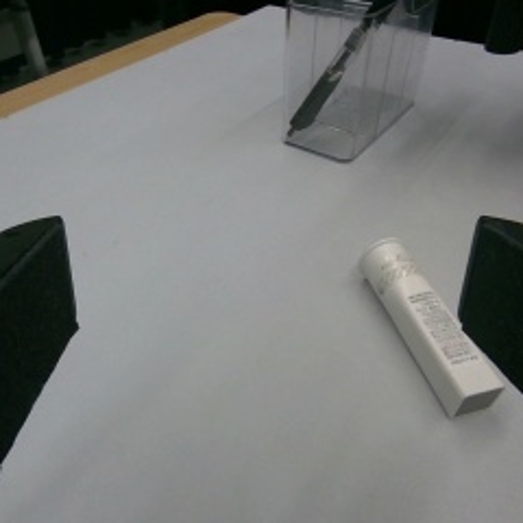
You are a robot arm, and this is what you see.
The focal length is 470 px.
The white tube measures 0.023 meters across.
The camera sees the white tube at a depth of 0.188 meters.
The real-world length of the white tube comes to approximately 0.090 meters.
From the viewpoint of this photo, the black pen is 0.321 meters away.
